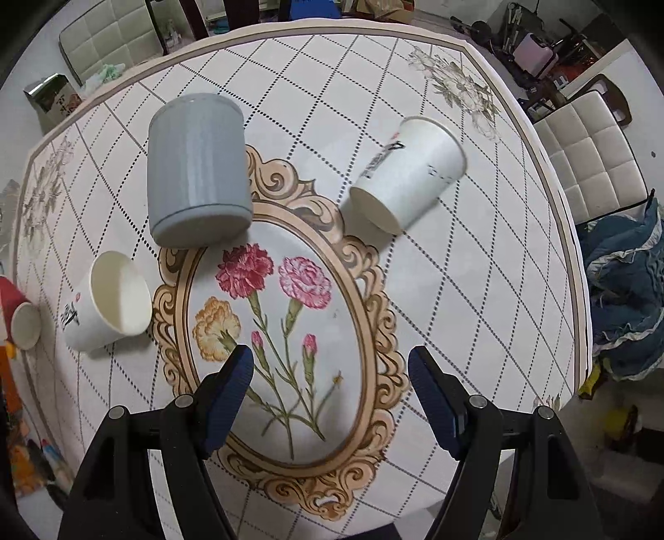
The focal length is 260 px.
[INFO] distance camera to the tipped white cup located at x=409, y=172: 170 mm
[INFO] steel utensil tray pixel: Not in the image
[INFO] farther of the surface at x=223, y=467 and the surface at x=494, y=223: The surface at x=494, y=223
[INFO] camera-to-surface at x=136, y=372 distance: 187 mm
